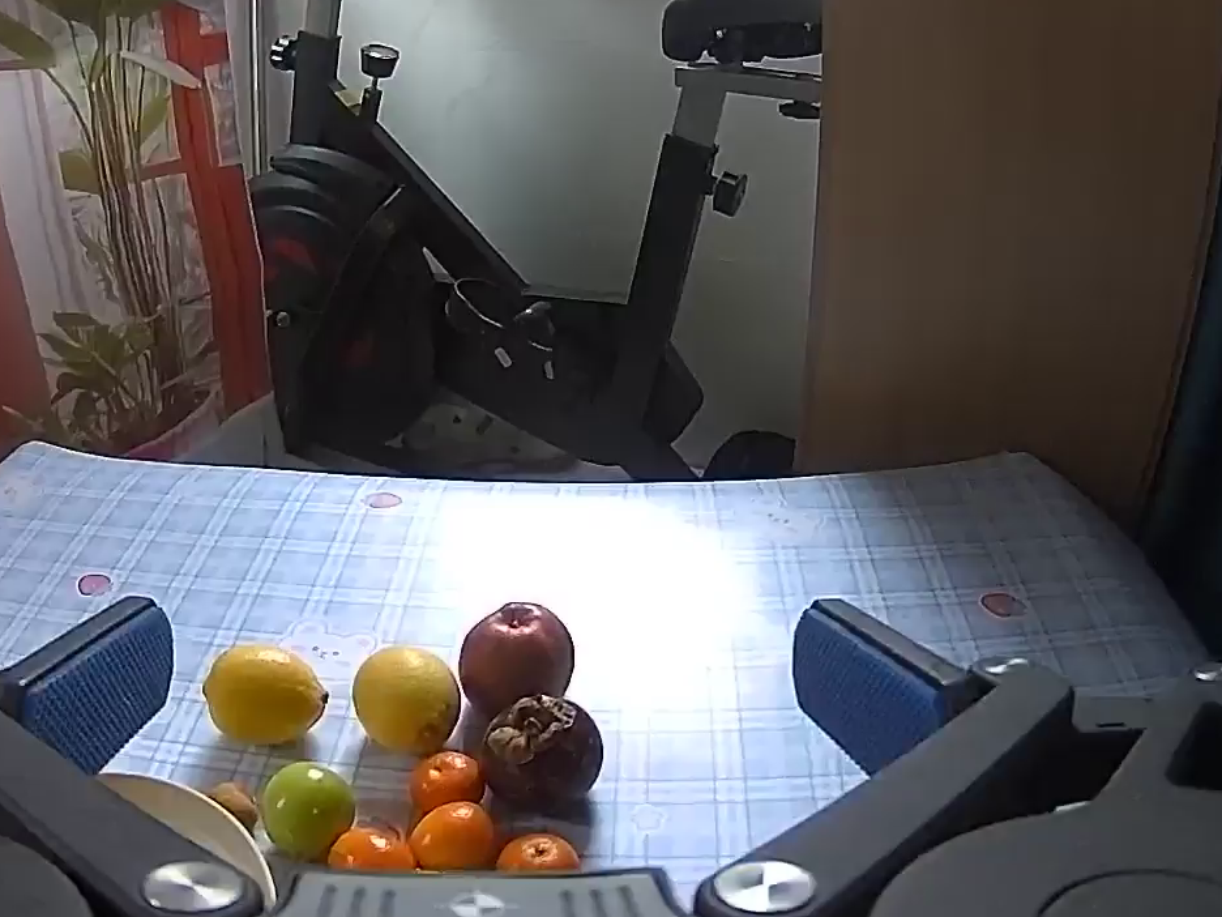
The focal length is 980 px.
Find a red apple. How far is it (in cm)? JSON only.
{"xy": [517, 651], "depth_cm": 46.4}
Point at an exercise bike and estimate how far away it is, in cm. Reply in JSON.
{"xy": [393, 303], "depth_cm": 136.0}
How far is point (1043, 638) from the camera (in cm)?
48.5
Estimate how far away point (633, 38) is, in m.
1.319
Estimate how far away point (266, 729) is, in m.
0.457
